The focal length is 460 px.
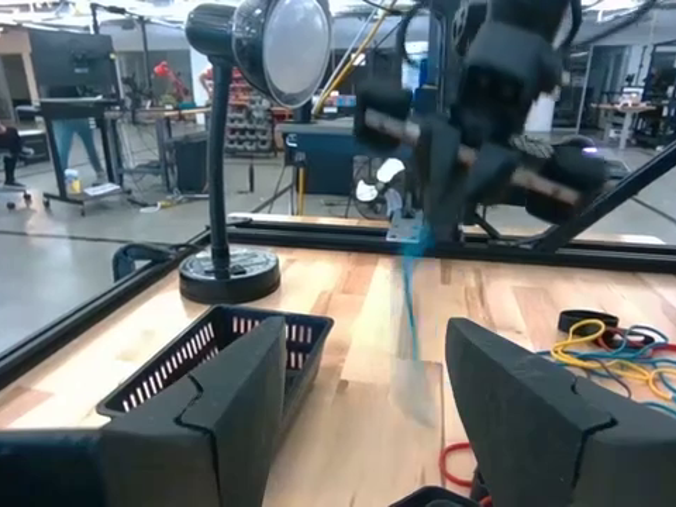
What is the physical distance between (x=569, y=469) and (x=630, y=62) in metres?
4.640

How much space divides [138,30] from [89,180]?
1.339 metres

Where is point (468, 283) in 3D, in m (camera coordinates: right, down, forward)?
(0.166, 0.039, 0.588)

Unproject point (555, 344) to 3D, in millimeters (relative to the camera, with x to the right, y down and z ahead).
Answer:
(205, 86, 433)

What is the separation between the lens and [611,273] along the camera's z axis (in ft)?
2.038

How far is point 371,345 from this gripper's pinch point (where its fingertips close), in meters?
0.342

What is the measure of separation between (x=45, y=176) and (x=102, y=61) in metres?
1.566

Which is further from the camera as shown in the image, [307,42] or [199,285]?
[199,285]

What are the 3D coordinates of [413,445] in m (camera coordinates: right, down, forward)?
(0.052, 0.134, 0.318)

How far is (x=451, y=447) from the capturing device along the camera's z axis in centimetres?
31.4

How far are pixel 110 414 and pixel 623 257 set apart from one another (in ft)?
2.120

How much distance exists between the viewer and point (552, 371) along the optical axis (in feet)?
0.253

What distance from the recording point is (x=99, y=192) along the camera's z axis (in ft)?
12.772

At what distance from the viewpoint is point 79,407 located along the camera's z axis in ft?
1.145

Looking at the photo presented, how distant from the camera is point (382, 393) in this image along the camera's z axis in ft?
1.228

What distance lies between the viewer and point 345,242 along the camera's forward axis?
699 millimetres

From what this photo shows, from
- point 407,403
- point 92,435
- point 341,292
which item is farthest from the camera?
point 341,292

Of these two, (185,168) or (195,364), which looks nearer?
(195,364)

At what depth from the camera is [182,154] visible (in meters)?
3.811

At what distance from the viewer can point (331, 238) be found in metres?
0.704

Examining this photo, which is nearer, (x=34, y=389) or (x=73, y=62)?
(x=34, y=389)

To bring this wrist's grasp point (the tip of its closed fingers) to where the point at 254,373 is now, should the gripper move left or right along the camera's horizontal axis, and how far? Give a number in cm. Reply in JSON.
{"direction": "left", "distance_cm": 2.1}

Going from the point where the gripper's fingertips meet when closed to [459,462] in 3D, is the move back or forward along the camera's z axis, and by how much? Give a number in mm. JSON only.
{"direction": "forward", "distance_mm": 195}

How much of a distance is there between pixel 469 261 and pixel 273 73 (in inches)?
14.90

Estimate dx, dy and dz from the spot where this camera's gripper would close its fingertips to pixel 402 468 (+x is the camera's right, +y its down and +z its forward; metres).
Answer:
(0.035, 0.121, 0.189)

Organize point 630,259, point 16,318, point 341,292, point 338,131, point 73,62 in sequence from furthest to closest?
point 73,62, point 16,318, point 338,131, point 630,259, point 341,292

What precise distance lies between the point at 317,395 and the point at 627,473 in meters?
0.335
